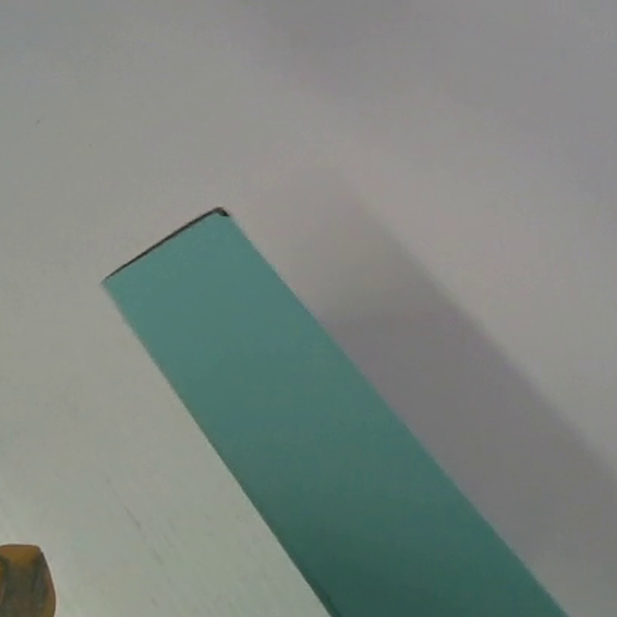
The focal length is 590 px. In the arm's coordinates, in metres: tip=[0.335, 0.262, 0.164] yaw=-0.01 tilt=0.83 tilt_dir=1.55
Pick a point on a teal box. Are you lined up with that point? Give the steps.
Teal box: pixel (446, 616)
Going straight down, the gripper lands at: (345, 583)
Offset right in the picture ~ 0.022 m
Offset up in the picture ~ -0.007 m
Picture right, in the arm's axes = (cos(yaw), sin(yaw)) = (cos(-0.01), sin(-0.01)) = (1.000, -0.010)
Picture up, in the arm's axes = (-sin(yaw), cos(yaw)) = (0.010, 1.000)
Move = offset right * picture right + offset up * picture up = 0.022 * (1.000, -0.010) + (-0.007) * (0.010, 1.000) = (0.022, -0.007) m
New position = tip + move = (0.335, 0.262) + (0.022, -0.007) = (0.357, 0.255) m
Distance to move = sqrt(0.022**2 + (-0.007)**2) = 0.023 m
Lined up (within 0.02 m)? 0.023 >= 0.02, so no
